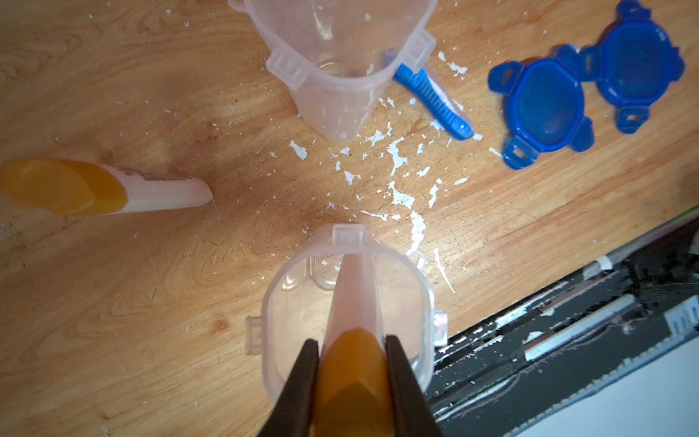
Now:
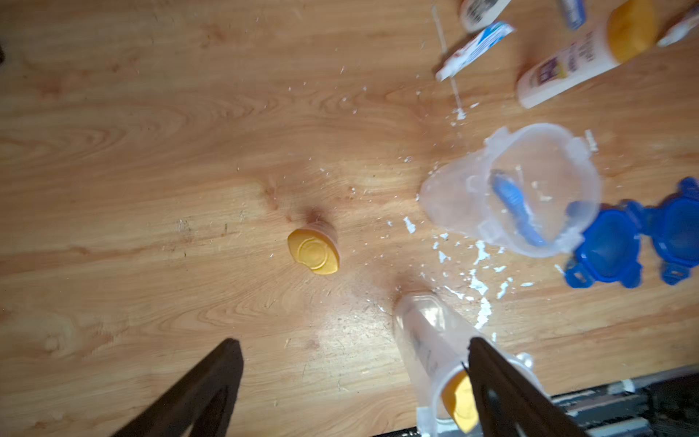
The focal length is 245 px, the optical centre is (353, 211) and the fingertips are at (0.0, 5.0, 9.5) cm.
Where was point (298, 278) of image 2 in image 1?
[178, 252]
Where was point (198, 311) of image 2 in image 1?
[65, 327]
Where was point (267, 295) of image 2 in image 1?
[145, 284]
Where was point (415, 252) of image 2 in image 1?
[315, 181]
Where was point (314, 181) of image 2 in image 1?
[161, 128]
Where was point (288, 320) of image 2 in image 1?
[181, 306]
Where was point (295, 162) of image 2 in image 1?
[128, 112]
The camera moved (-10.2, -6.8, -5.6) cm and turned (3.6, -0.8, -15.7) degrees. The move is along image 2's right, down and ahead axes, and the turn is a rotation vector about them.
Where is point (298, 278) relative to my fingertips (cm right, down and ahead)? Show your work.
In image 1: (178, 252)
Lens distortion: small
Without the rotation = (178, 252) rotated by (-3.6, 0.8, 15.7) degrees = (175, 219)
Disparity in x = 175 − 298 = -123 px
Pixels from centre = 175 − 353 = -178 px
Depth = (focal length × move right − pixels from centre × move ahead) / disparity = (245 × (-10.2) − (-178) × (-5.6)) / (-123) = (-2499 − 996.8) / (-123) = -3495.8 / (-123) = 28.4 cm
Right of the camera ≈ -6.4 cm
Down from the camera ≈ 7.2 cm
Offset = (right, down, depth) − fingertips = (-6.4, 7.2, 28.4) − (0.0, 5.0, 9.5) = (-6.4, 2.2, 18.9) cm
Is that point where the fingertips would close? no
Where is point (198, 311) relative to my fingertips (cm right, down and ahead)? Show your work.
In image 1: (65, 327)
Lens distortion: small
Without the rotation = (65, 327) rotated by (-3.6, 0.8, 15.7) degrees = (44, 261)
Disparity in x = 44 − 198 = -154 px
Pixels from centre = 44 − 353 = -309 px
Depth = (focal length × move right − pixels from centre × move ahead) / disparity = (245 × (-10.2) − (-309) × (-5.6)) / (-154) = (-2499 − 1730.4) / (-154) = -4229.4 / (-154) = 27.5 cm
Right of the camera ≈ -17.4 cm
Down from the camera ≈ 10.5 cm
Offset = (right, down, depth) − fingertips = (-17.4, 10.5, 27.5) − (0.0, 5.0, 9.5) = (-17.4, 5.5, 18.0) cm
Is that point where the fingertips would close? no
